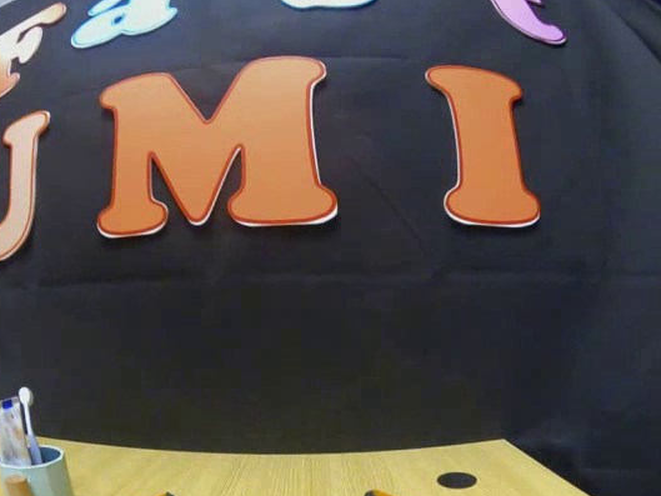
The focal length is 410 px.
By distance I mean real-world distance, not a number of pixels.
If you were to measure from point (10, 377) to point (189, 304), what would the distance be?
378 millimetres

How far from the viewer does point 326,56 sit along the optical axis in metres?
0.54

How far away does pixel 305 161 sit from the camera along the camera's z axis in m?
0.52

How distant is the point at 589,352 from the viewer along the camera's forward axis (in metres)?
0.51

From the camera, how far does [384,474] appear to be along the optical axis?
1.408 ft

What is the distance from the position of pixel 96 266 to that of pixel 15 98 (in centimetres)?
44.2

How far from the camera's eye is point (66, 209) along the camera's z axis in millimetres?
510

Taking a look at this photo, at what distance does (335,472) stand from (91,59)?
32.84 inches

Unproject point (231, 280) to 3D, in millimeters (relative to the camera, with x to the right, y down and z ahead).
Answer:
(-127, 46, 507)

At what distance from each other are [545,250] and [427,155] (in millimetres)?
219

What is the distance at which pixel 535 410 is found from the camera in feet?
1.63

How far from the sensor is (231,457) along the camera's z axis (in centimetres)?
47.8

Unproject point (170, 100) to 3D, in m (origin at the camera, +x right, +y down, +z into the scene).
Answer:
(-0.219, -0.260, 0.526)

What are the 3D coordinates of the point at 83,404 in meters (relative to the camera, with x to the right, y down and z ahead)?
(-0.380, 0.260, 0.487)

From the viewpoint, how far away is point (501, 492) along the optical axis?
14.07 inches

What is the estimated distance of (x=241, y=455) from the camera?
0.49 m

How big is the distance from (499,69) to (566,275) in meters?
0.37

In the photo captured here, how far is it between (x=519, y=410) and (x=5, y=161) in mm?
940
